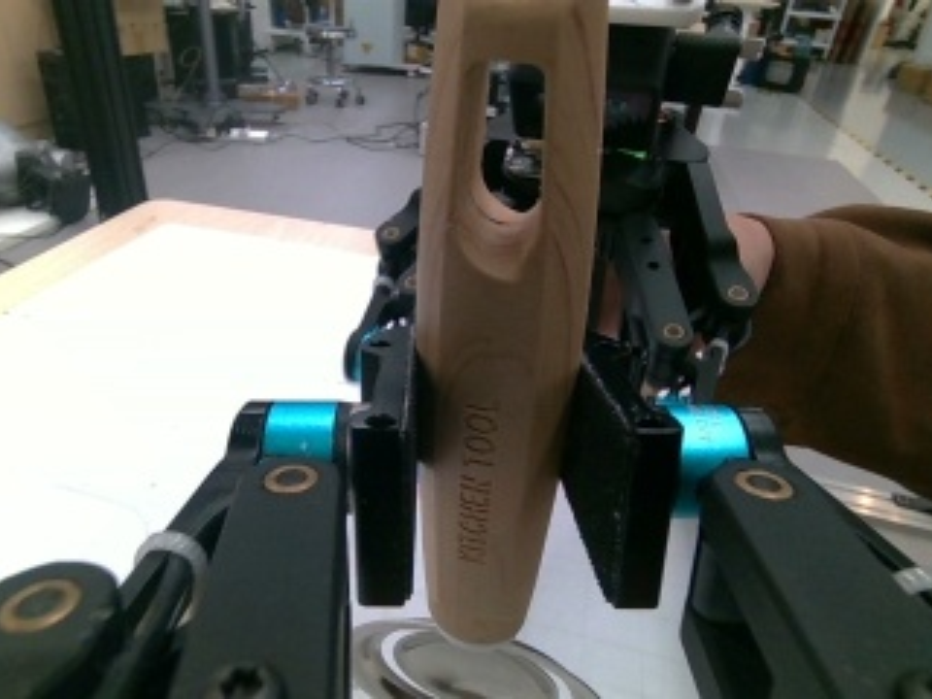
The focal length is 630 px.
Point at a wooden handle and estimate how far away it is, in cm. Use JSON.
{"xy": [502, 275], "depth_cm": 8.3}
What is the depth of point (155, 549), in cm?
6.6
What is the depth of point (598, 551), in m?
0.085
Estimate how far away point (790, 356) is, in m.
0.268
